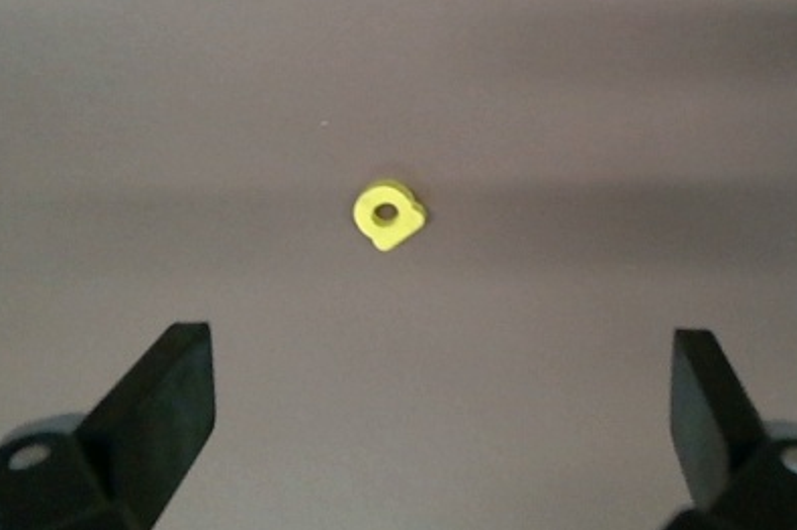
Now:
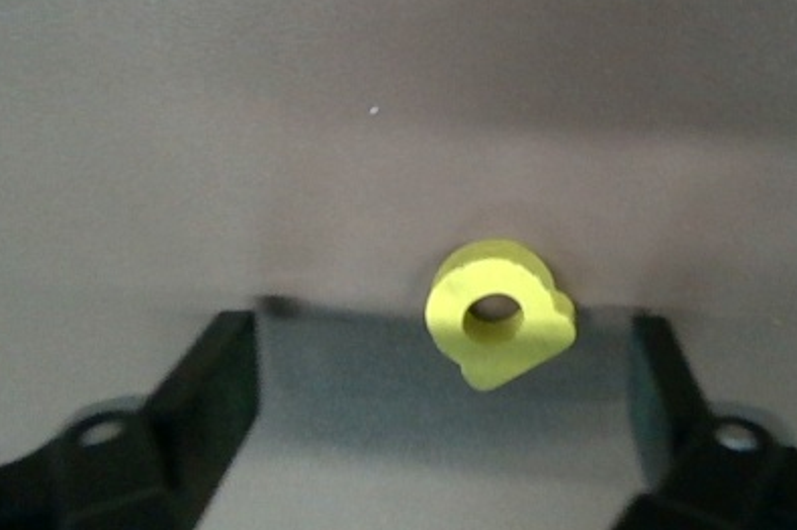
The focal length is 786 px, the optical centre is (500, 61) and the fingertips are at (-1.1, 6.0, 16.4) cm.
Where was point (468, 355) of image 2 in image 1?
[375, 233]
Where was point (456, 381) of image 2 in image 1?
[370, 245]
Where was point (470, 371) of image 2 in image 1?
[377, 241]
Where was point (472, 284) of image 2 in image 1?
[373, 199]
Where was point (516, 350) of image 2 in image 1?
[397, 230]
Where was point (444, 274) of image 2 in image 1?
[361, 195]
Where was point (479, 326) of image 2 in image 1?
[379, 219]
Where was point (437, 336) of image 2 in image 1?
[360, 225]
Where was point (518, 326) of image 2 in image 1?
[397, 218]
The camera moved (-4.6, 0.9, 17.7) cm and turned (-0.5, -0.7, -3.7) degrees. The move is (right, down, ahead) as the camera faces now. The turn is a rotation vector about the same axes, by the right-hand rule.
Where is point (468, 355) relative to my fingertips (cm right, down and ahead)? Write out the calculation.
Match in image 1: (375, 233)
Lens distortion: small
Corrected for the turn = (375, 233) rotated by (0.5, 0.7, 3.7) degrees = (374, 217)
Shift in y = 217 - 355 = -138 px
Pixels from centre = 217 - 61 = 156 px
Depth = (focal length · move down - pixels from centre · move ahead) / shift = (786 · 0.9 - 156 · 17.7) / (-138) = (707.4 - 2761.2) / (-138) = -2053.8 / (-138) = 14.9 cm
Right of the camera = (x - centre x) · depth / focal length = (468 - 500) · 14.9 / 786 = -0.6 cm
Down from the camera = (y - centre y) · depth / focal length = (355 - 61) · 14.9 / 786 = 5.6 cm
From the fingertips = (right, down, depth) - fingertips = (-0.6, 5.6, 14.9) - (-1.1, 6.0, 16.4) = (0.5, -0.4, -1.5) cm
Between the fingers? yes
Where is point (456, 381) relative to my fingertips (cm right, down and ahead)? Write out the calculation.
Match in image 1: (370, 245)
Lens distortion: small
Corrected for the turn = (370, 245) rotated by (0.5, 0.7, 3.7) degrees = (369, 229)
Shift in y = 229 - 381 = -152 px
Pixels from centre = 229 - 61 = 168 px
Depth = (focal length · move down - pixels from centre · move ahead) / shift = (786 · 0.9 - 168 · 17.7) / (-152) = (707.4 - 2973.6) / (-152) = -2266.2 / (-152) = 14.9 cm
Right of the camera = (x - centre x) · depth / focal length = (456 - 500) · 14.9 / 786 = -0.8 cm
Down from the camera = (y - centre y) · depth / focal length = (381 - 61) · 14.9 / 786 = 6.1 cm
From the fingertips = (right, down, depth) - fingertips = (-0.8, 6.1, 14.9) - (-1.1, 6.0, 16.4) = (0.3, 0.1, -1.5) cm
Between the fingers? yes
